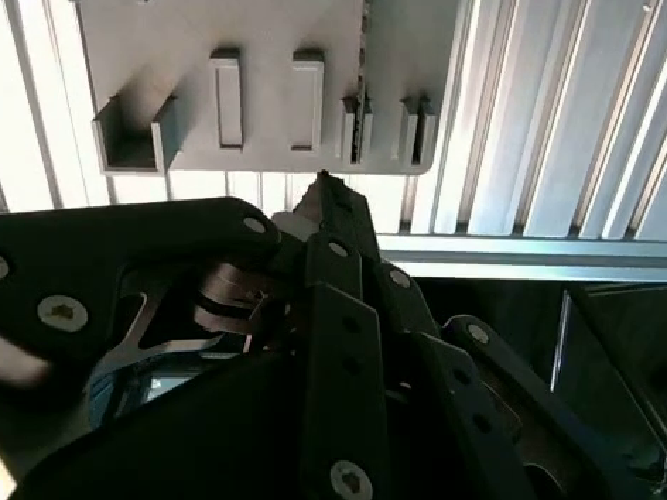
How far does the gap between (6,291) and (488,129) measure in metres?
0.326

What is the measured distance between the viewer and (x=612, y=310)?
4.481ft

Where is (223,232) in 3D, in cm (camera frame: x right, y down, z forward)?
(-2.1, -0.3, 10.8)

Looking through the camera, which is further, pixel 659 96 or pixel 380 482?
pixel 659 96

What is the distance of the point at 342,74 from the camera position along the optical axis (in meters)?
0.325

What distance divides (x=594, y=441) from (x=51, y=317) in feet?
0.320

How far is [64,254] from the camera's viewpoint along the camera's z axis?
8.2 cm

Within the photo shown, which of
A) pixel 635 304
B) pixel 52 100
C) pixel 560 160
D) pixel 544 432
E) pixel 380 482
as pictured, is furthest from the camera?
pixel 635 304

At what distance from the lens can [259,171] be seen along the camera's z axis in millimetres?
357

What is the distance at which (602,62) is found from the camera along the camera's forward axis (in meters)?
0.335

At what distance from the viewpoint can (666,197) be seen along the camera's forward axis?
38.7 centimetres

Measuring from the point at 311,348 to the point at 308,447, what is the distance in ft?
0.064

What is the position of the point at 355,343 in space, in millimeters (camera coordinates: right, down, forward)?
(3, 15, 92)

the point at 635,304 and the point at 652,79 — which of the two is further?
the point at 635,304

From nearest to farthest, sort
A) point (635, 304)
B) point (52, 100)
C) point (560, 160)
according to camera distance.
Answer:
point (52, 100), point (560, 160), point (635, 304)

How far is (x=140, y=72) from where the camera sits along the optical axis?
1.043 ft

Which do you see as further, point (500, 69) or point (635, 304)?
point (635, 304)

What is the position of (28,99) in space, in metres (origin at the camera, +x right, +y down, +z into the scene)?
(-0.185, -0.092, 0.327)

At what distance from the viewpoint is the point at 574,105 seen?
34.8 centimetres

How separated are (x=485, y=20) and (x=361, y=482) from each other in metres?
0.305

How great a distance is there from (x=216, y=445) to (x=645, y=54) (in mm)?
355

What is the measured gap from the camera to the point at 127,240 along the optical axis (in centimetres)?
9.2

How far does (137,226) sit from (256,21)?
243 mm
